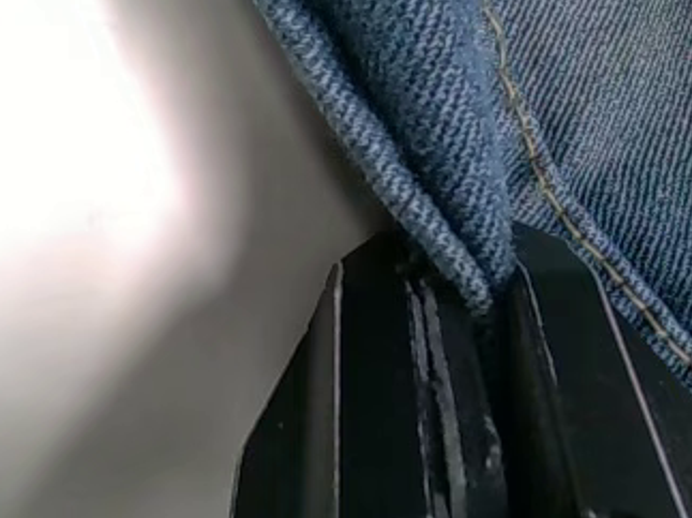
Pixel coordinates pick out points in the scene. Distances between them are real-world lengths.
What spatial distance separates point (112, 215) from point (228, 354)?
1.9cm

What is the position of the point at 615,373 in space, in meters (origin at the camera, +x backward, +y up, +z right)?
(-0.066, -0.009, 0.021)

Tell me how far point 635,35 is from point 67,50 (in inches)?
2.56

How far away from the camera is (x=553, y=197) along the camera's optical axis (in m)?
0.094

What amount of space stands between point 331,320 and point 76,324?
1.08 inches

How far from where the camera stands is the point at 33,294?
80 millimetres

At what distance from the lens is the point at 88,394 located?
83 millimetres

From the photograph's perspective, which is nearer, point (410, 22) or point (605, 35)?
point (410, 22)

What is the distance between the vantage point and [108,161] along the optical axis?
0.268ft

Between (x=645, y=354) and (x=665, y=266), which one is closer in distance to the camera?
(x=645, y=354)

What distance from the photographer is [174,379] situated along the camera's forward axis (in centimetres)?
8.7

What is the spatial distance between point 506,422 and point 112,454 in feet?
0.128

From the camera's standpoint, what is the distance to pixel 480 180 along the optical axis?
2.88 inches

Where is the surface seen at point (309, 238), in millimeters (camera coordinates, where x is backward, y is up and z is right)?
(-92, 2, -4)

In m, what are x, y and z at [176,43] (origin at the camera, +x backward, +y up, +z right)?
(-0.083, 0.022, -0.017)

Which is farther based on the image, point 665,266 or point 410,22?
point 665,266

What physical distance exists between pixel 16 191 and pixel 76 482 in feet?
0.093

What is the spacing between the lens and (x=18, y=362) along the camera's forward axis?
0.080 m

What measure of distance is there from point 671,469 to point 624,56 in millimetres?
55

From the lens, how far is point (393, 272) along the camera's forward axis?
0.243 ft

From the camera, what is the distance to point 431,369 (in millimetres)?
69
